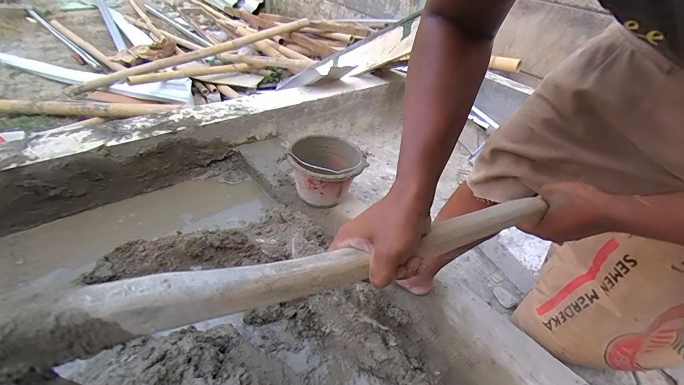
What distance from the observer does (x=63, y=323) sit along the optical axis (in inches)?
8.19

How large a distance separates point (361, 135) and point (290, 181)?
27.90 inches

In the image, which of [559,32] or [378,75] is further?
[559,32]

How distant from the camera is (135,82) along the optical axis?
6.896ft

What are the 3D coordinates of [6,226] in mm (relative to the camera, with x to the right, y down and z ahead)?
(-929, 95, 889)

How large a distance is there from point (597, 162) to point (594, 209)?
91 millimetres

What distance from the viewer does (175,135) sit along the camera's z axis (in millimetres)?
1058

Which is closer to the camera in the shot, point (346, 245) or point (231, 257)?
point (346, 245)

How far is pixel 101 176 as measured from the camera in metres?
0.980

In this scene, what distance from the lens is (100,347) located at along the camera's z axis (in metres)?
0.227

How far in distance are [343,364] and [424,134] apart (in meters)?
0.649

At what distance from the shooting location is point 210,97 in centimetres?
246.0

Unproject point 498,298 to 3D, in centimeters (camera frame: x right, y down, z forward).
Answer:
(47.6, 32.0, 97.3)

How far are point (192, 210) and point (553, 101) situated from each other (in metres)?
1.032

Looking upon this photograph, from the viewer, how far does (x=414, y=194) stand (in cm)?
32.1

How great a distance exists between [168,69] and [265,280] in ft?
8.626

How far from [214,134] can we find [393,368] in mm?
943

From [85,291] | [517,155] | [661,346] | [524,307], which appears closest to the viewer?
[85,291]

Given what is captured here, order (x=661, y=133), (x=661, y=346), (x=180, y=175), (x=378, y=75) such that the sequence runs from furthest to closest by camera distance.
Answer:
(x=378, y=75), (x=180, y=175), (x=661, y=346), (x=661, y=133)

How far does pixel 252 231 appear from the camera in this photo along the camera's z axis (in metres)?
0.984

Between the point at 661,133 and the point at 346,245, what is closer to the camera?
the point at 346,245

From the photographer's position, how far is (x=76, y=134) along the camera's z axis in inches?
37.57

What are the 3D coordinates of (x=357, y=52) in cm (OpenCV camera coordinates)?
(8.0, -73.3, 168.4)
